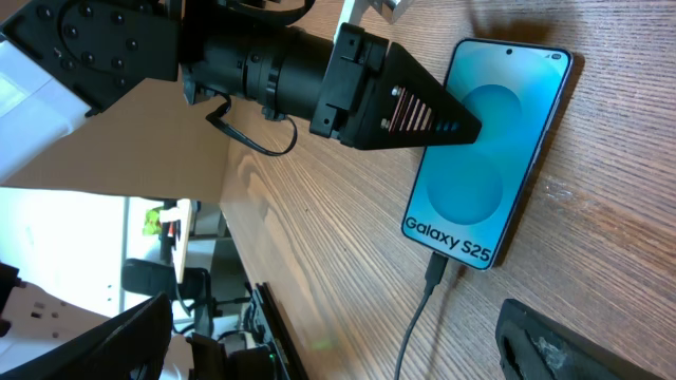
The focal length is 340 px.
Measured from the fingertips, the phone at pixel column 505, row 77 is 18.7 cm away.
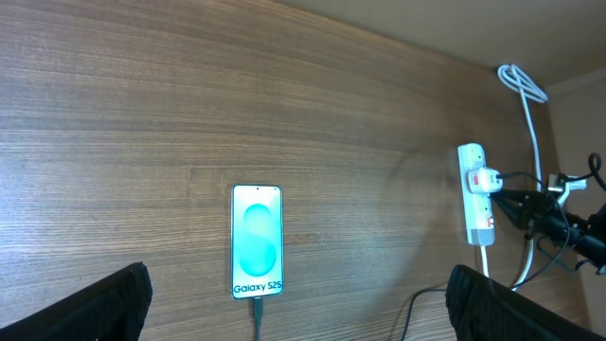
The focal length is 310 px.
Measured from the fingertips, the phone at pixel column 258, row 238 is 32.4 cm away.
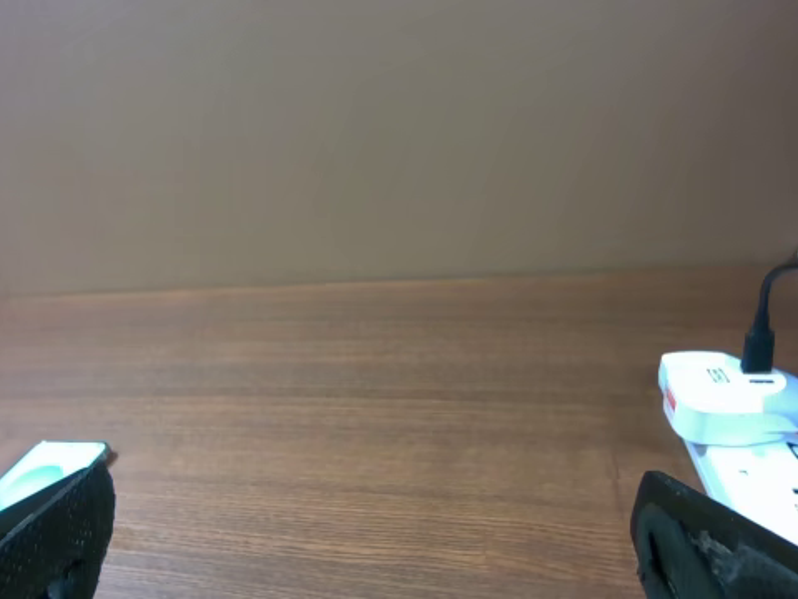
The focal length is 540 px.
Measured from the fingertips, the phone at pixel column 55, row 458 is 40.3 cm away.
